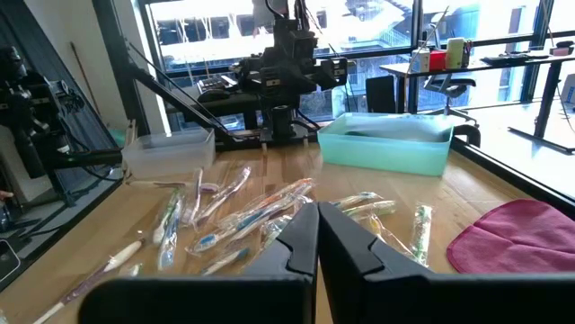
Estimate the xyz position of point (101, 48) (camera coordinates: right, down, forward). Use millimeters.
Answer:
(-2063, -1203, 3076)

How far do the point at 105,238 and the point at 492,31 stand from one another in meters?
4.420

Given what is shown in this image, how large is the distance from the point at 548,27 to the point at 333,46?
8.626 ft

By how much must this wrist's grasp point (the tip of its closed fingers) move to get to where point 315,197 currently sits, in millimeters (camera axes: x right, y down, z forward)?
(25, 42, 375)

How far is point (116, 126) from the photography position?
335.9cm

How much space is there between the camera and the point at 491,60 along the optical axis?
2.328 meters

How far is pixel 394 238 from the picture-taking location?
14.55 inches

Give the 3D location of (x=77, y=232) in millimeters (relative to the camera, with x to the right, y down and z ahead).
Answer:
(-338, 112, 449)

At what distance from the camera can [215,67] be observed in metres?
3.429

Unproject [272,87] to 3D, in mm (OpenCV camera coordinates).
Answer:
(-44, -149, 593)

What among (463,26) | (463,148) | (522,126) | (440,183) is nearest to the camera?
(440,183)

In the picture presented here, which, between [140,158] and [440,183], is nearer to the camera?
[440,183]

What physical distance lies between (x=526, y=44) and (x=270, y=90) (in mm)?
4350

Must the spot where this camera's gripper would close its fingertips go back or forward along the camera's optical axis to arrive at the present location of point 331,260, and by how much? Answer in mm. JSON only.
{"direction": "back", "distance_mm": 28}

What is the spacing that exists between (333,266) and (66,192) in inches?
117.24

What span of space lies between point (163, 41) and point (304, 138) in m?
3.241

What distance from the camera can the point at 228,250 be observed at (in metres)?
0.375

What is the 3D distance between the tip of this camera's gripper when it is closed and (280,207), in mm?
347

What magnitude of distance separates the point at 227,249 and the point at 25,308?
0.220m

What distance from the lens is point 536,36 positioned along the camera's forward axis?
3.542m

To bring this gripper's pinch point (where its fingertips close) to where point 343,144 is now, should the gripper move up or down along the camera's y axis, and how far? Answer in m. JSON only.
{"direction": "up", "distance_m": 0.051}

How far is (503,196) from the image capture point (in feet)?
1.433

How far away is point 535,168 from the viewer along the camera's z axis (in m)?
2.280

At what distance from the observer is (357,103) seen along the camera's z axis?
3.642 meters

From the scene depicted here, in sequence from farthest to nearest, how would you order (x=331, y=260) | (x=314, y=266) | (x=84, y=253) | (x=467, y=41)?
(x=467, y=41) → (x=84, y=253) → (x=331, y=260) → (x=314, y=266)

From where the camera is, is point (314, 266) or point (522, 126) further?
point (522, 126)

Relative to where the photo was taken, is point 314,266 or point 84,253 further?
point 84,253
